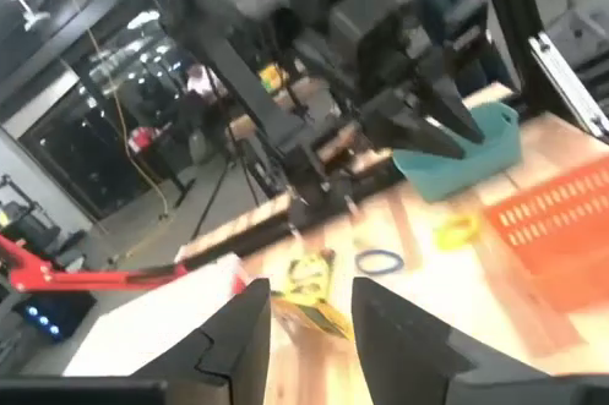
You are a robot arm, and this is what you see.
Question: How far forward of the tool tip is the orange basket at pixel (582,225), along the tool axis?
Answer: Approx. 258 millimetres.

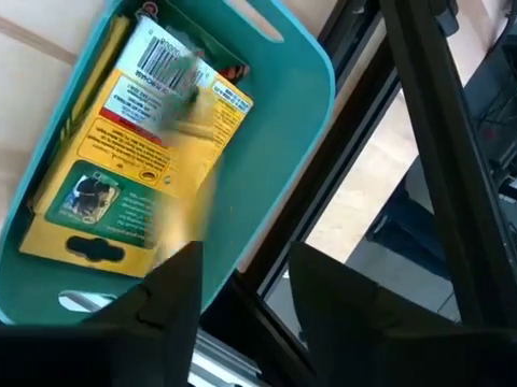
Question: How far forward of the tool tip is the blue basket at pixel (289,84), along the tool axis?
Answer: Approx. 76 millimetres.

